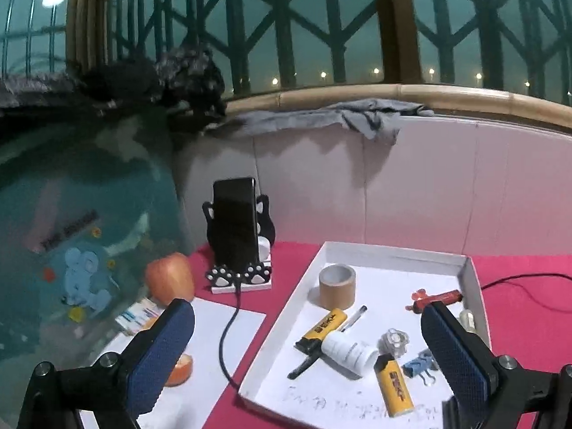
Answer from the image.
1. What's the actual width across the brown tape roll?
2 inches
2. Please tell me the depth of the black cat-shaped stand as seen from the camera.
17 inches
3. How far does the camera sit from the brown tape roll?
15 inches
